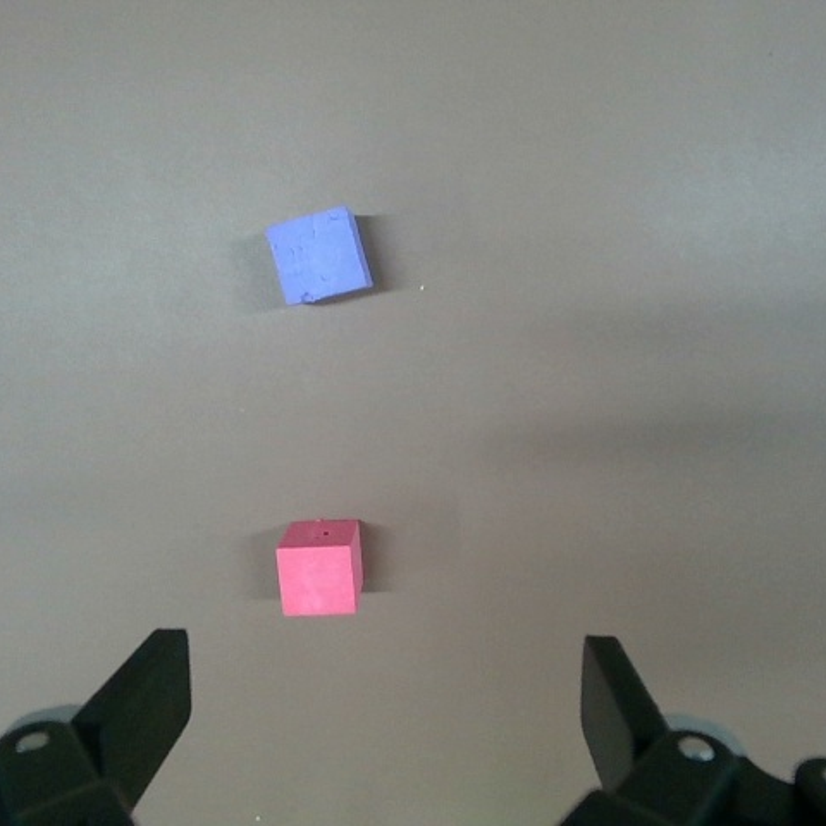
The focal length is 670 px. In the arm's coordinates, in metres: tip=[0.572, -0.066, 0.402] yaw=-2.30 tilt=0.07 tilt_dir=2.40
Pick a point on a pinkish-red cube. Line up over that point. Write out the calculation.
Pinkish-red cube: pixel (322, 549)
Going straight down, the gripper lands at: (417, 417)
Gap right in the picture ≈ -0.076 m
Gap up in the picture ≈ -0.096 m
Picture right, in the arm's axes = (cos(yaw), sin(yaw)) = (cos(-2.30), sin(-2.30)) = (-0.666, -0.746)
Picture up, in the arm's axes = (-sin(yaw), cos(yaw)) = (0.746, -0.666)
Move = gap right × picture right + gap up × picture up = -0.076 × (-0.666, -0.746) + (-0.096) × (0.746, -0.666) = (-0.021, 0.121) m
Goal = tip + move = (0.572, -0.066) + (-0.021, 0.121) = (0.551, 0.055) m
Distance to move = √((-0.021)² + 0.121²) = 0.123 m
Lined up before the move (within 0.02 m)? 0.123 ≥ 0.02, so no
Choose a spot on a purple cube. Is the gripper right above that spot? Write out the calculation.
Purple cube: pixel (317, 248)
Going straight down, the gripper lands at: (417, 417)
Gap right in the picture ≈ -0.067 m
Gap up in the picture ≈ 0.136 m
Picture right, in the arm's axes = (cos(yaw), sin(yaw)) = (cos(-2.30), sin(-2.30)) = (-0.666, -0.746)
Picture up, in the arm's axes = (-sin(yaw), cos(yaw)) = (0.746, -0.666)
Move = gap right × picture right + gap up × picture up = -0.067 × (-0.666, -0.746) + 0.136 × (0.746, -0.666) = (0.146, -0.041) m
Goal = tip + move = (0.572, -0.066) + (0.146, -0.041) = (0.718, -0.107) m
Distance to move = √(0.146² + (-0.041)²) = 0.152 m
Lined up (within 0.02 m)? 0.152 ≥ 0.02, so no
